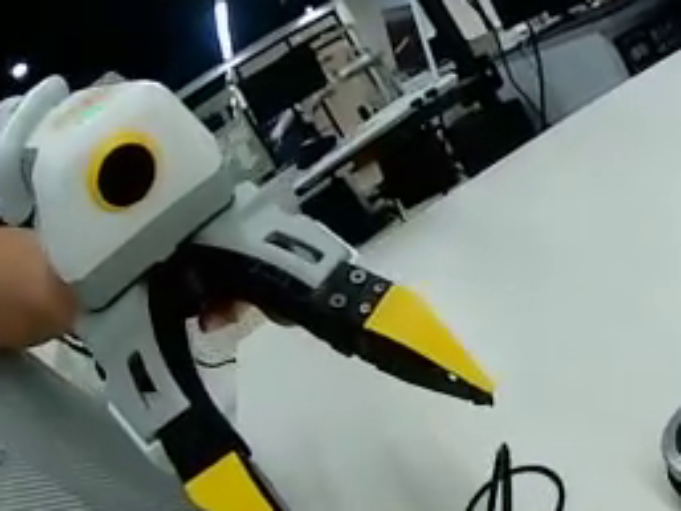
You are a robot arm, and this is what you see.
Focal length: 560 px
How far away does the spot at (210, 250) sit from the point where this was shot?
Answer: Roughly 0.218 meters from the viewpoint.
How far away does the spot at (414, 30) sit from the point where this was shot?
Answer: Roughly 0.737 meters from the viewpoint.
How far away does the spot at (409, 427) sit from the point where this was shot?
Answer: Roughly 0.285 meters from the viewpoint.
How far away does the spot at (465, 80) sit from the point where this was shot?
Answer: Roughly 0.757 meters from the viewpoint.
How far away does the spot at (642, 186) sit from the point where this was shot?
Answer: Roughly 0.366 meters from the viewpoint.
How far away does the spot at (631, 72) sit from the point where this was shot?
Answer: Roughly 1.837 meters from the viewpoint.
